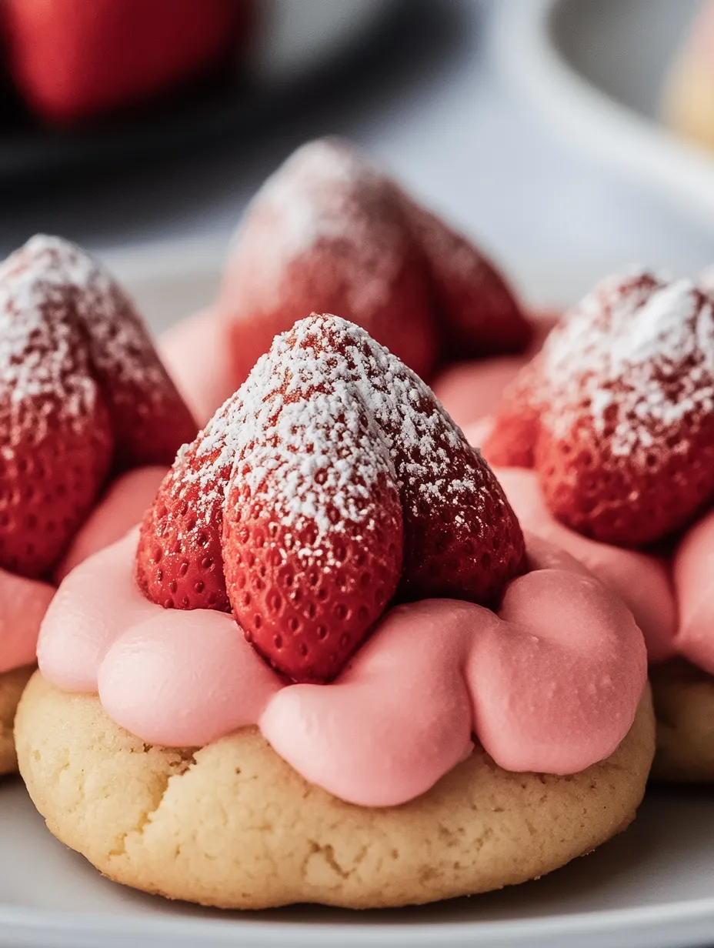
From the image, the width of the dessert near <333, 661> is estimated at 71 mm.
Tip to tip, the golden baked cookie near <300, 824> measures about 70 mm.
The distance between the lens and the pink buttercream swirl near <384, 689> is 235 mm.
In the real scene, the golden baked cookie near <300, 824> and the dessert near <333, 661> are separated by 19 mm, point to point.
